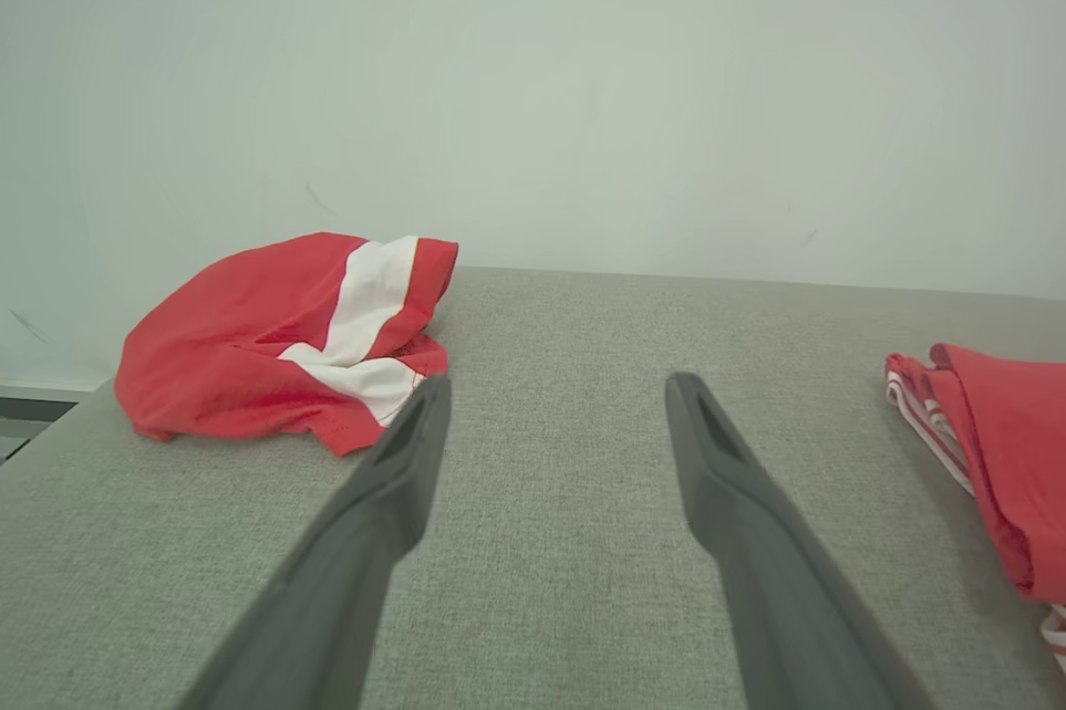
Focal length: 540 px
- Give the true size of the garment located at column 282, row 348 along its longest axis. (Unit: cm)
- Maybe 19.3 cm.
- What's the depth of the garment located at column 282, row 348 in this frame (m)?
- Approximately 0.280 m.
